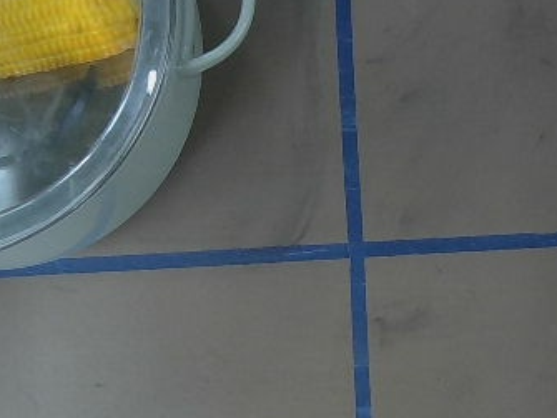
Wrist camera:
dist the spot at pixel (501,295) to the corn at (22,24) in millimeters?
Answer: About 325 millimetres
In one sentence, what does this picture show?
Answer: It shows part of a lidded pot and some corn on a flat surface marked with crossing strips of tape.
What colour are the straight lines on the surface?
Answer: Blue
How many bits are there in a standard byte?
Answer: Eight
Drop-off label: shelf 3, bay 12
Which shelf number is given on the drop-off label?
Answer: Shelf 3
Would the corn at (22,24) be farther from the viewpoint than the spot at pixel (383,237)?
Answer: No
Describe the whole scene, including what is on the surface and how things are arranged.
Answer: A pale round pot with a clear lid and a looped handle sits in the upper left, with corn visible at the top left corner. The scuffed, flat surface around it is divided by strips of tape that cross to the right of the pot.
